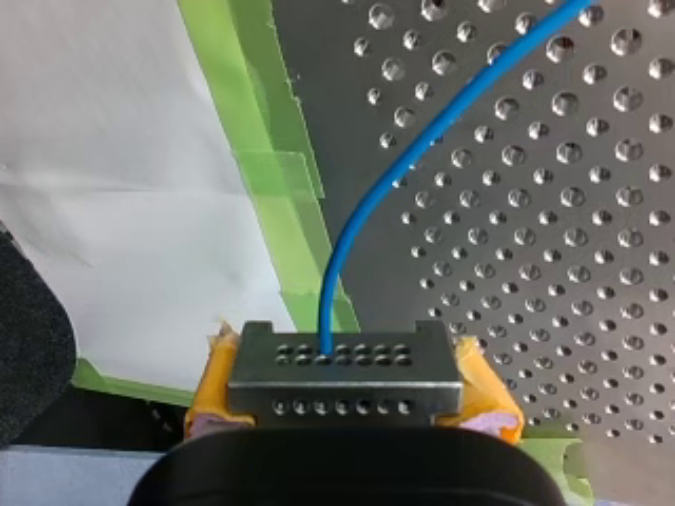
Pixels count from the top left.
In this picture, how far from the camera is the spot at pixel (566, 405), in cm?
Approximately 33.2 cm
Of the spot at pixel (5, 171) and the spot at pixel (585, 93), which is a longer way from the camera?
The spot at pixel (5, 171)
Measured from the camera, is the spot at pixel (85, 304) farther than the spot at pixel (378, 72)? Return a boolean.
True
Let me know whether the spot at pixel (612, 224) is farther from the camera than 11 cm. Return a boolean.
True
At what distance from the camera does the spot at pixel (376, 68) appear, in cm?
Approximately 24.5 cm
